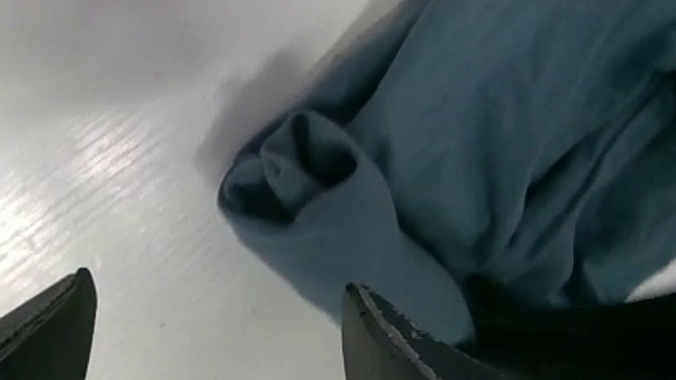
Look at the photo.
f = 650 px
The gap between the jaw tips and the fabric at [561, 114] is about 17.4 centimetres.
